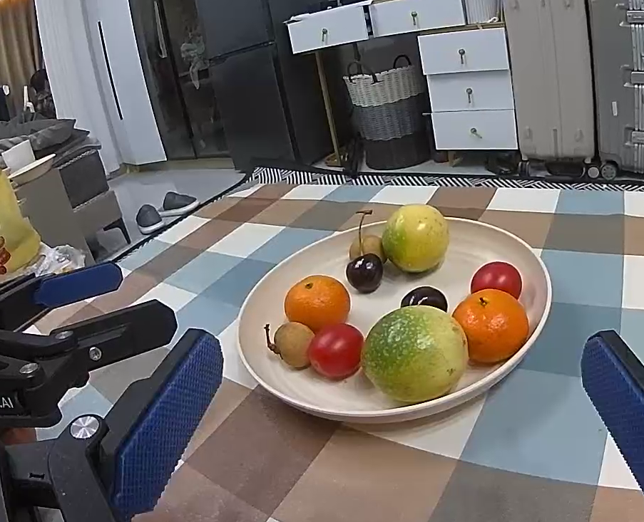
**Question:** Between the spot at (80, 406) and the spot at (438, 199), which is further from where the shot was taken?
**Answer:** the spot at (438, 199)

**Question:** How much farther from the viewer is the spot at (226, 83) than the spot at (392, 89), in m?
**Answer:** 0.48m

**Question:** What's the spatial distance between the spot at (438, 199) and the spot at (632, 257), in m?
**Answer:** 0.24m

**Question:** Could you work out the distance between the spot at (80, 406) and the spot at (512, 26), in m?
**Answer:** 1.85m

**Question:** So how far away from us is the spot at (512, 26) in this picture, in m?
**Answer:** 1.47m

